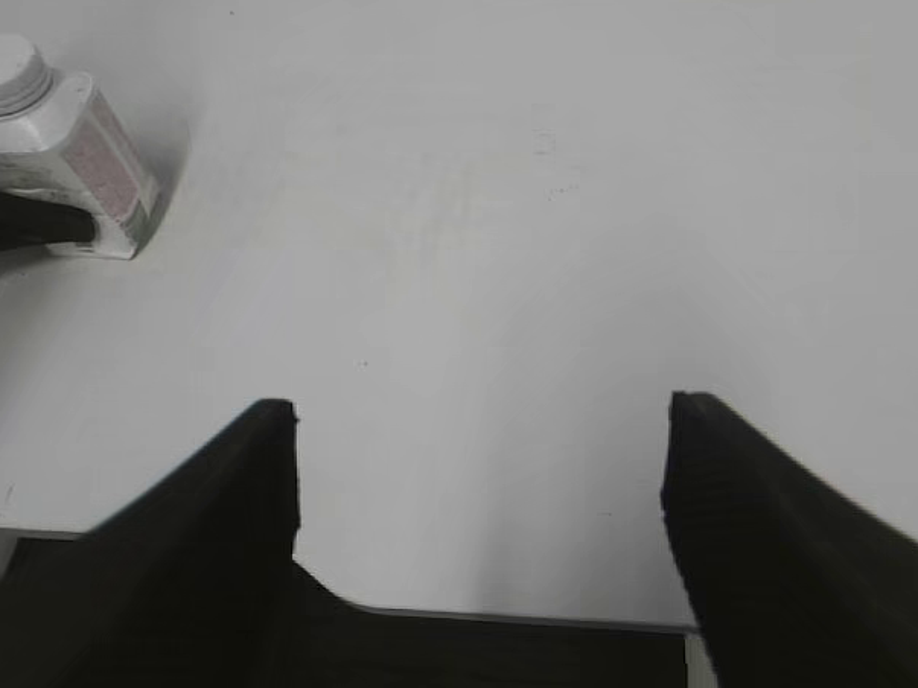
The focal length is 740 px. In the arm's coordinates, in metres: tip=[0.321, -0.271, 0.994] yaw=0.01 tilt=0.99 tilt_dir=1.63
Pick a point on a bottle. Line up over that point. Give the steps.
Bottle: pixel (84, 163)
Where the gripper would land: (513, 647)
Error right in the picture: about -0.211 m
Error up in the picture: about 0.225 m
Picture right, in the arm's axes = (cos(yaw), sin(yaw)) = (cos(0.01), sin(0.01)) = (1.000, 0.010)
Picture up, in the arm's axes = (-sin(yaw), cos(yaw)) = (-0.010, 1.000)
Move = error right * picture right + error up * picture up = -0.211 * (1.000, 0.010) + 0.225 * (-0.010, 1.000) = (-0.213, 0.223) m
Target = tip + move = (0.321, -0.271) + (-0.213, 0.223) = (0.108, -0.048) m
Distance to move = sqrt((-0.213)^2 + 0.223^2) = 0.308 m
Lined up already (within 0.02 m)? 0.308 >= 0.02, so no
